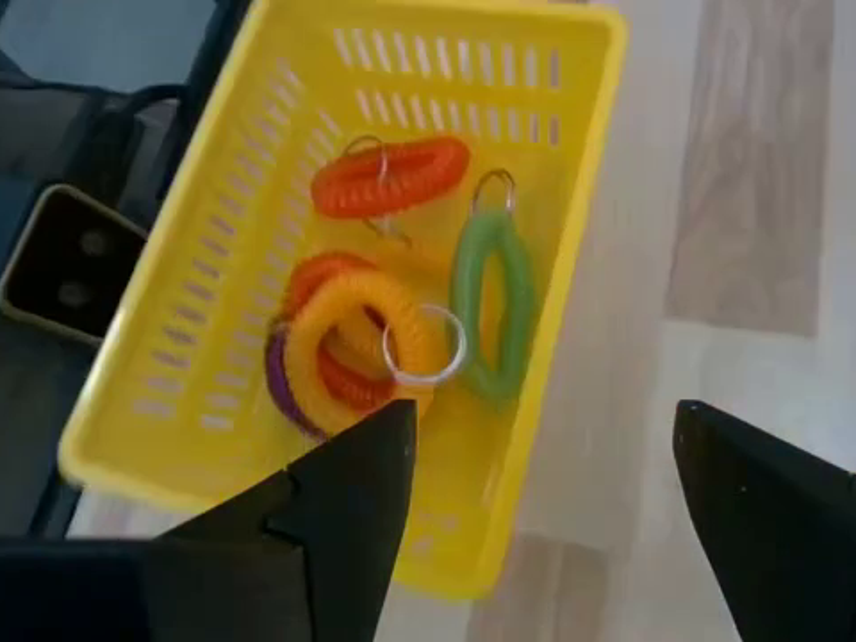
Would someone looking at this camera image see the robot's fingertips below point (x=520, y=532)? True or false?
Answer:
false
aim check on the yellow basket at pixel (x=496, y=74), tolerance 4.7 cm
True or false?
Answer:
false
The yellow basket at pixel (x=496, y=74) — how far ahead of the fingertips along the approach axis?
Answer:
9.9 cm
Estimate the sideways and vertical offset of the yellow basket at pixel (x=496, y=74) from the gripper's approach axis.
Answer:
1.0 cm left, 6.5 cm up
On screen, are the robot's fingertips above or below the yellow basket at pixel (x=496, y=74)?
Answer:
below
